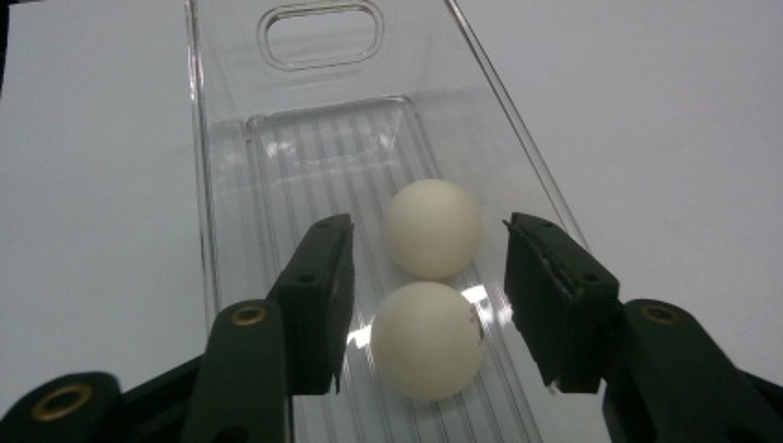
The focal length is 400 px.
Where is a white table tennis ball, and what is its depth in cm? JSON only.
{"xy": [433, 215], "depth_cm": 14.2}
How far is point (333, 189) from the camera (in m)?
0.198
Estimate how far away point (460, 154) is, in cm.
21.3
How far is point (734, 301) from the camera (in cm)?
18.6
